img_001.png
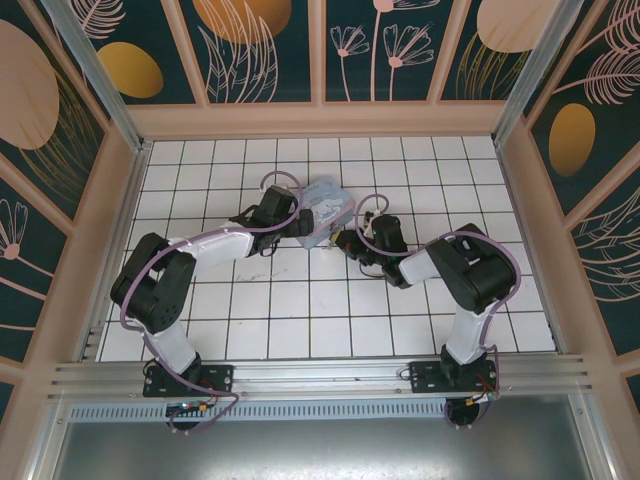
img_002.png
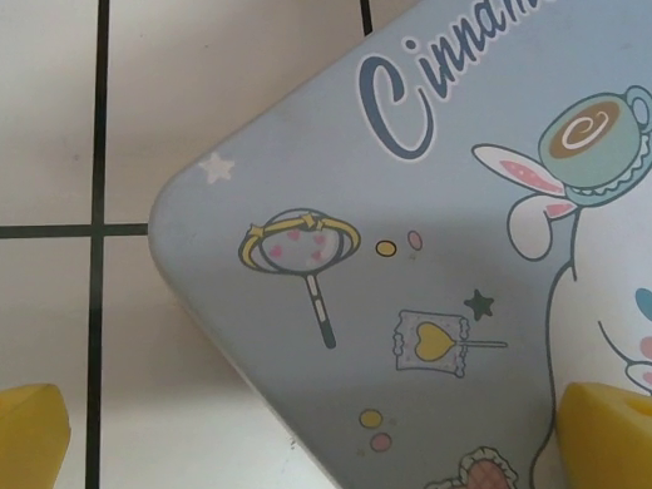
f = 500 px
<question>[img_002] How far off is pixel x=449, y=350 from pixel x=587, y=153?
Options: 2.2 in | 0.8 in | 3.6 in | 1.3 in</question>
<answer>2.2 in</answer>
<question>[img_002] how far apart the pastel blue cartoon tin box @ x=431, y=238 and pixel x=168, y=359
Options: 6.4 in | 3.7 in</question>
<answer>3.7 in</answer>
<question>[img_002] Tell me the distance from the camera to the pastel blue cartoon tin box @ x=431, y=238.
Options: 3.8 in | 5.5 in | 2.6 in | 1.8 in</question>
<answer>3.8 in</answer>
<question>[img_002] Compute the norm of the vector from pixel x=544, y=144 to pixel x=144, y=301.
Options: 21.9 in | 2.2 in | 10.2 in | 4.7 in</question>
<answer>4.7 in</answer>
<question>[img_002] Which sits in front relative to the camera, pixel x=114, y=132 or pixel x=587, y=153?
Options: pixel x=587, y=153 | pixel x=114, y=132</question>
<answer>pixel x=587, y=153</answer>
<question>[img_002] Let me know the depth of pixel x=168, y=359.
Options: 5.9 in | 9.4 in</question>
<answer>5.9 in</answer>
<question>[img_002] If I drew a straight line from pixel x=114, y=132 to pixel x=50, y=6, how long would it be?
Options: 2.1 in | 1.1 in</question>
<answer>2.1 in</answer>
